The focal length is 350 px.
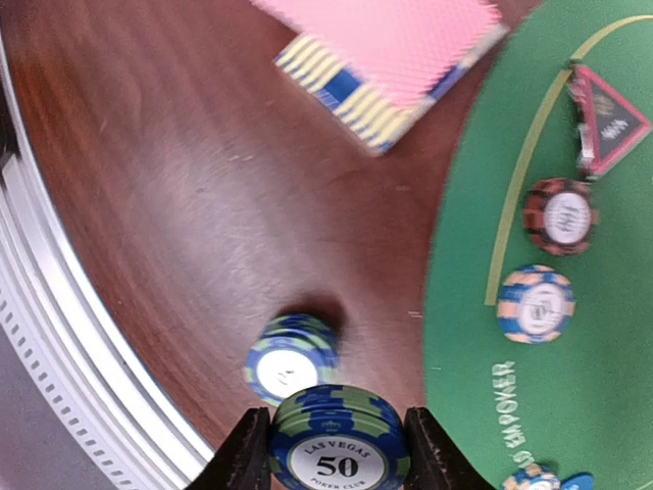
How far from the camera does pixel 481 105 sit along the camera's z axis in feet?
0.50

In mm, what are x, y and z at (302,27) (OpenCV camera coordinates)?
(-12, -89, 124)

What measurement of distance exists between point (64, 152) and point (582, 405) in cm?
38.0

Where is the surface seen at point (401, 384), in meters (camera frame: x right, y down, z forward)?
(0.039, 0.079, 0.179)

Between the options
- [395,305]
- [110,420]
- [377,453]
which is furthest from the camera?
[110,420]

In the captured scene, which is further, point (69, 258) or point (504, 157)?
point (69, 258)

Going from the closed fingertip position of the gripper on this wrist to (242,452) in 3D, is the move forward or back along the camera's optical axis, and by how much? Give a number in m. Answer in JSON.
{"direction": "back", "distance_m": 0.026}

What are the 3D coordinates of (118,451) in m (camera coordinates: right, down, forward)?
(-0.164, 0.162, 0.199)

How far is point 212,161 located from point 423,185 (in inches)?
4.20

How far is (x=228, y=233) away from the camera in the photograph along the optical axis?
172 millimetres

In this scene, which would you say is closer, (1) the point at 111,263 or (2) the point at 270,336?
(2) the point at 270,336

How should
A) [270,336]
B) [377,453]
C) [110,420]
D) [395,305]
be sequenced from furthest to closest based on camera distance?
[110,420] > [395,305] > [270,336] > [377,453]

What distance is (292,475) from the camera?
0.08m

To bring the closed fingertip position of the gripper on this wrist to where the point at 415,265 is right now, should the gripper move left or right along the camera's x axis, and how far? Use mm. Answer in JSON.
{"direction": "right", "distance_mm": 40}

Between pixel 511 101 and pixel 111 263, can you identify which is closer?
pixel 511 101

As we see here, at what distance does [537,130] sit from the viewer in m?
0.15

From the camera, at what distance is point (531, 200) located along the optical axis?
0.512 ft

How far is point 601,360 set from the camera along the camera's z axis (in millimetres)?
168

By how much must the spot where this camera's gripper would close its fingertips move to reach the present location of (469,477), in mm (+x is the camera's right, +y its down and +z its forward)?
(27, -6, -35)

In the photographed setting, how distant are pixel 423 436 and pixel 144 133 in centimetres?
19.1

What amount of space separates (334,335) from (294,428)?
0.09 meters

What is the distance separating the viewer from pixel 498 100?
15.2cm

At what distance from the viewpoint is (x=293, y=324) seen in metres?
0.16

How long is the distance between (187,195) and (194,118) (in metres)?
0.04

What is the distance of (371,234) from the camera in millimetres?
168

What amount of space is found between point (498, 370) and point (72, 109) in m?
0.30

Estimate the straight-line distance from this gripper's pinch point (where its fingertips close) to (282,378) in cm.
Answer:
5.8
